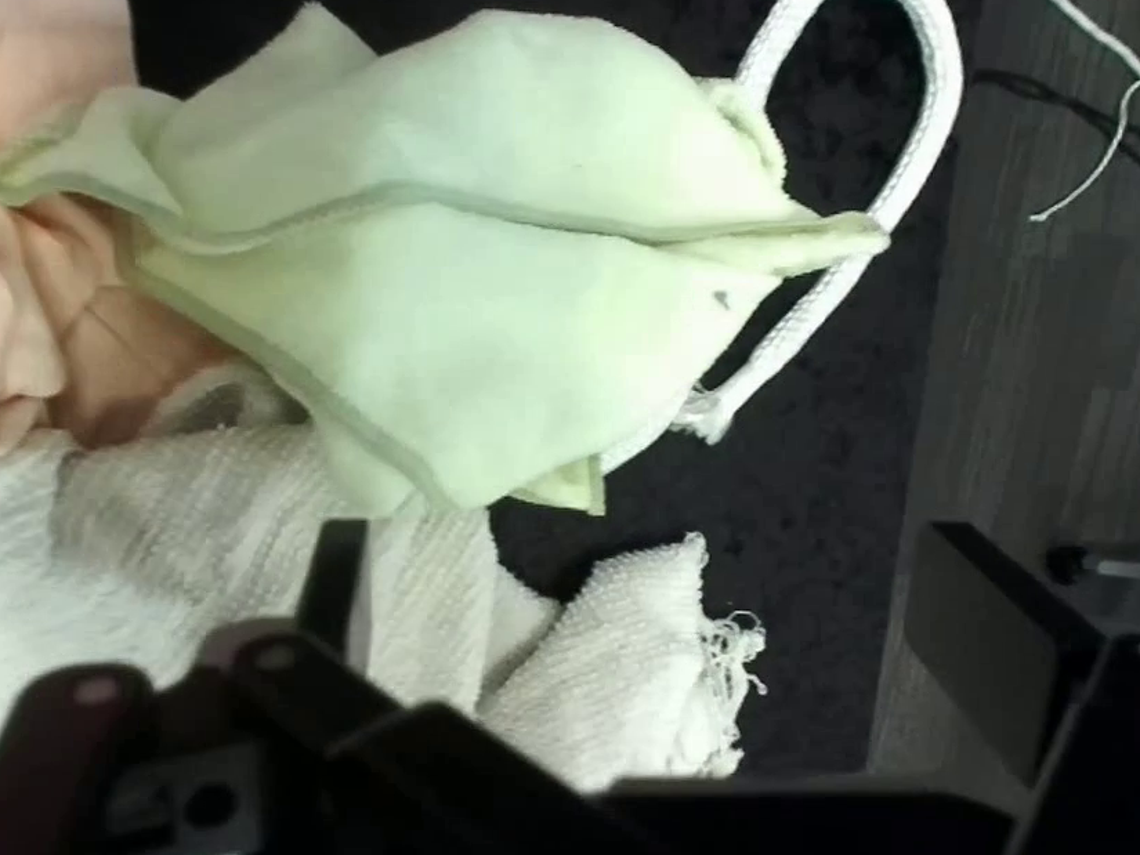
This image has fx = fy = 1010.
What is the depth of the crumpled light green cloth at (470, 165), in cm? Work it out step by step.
Physical size ≈ 12.6 cm
Endpoints: (280, 385), (599, 19)
Size in the image = √((599 - 280)² + (385 - 19)²) = 486 px
Distance from the camera = focal length · physical size / size in the image = 1010 · 12.6 / 486 = 26.2 cm
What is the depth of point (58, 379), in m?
0.260
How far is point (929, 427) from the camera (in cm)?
171.3
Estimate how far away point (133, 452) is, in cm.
27.5
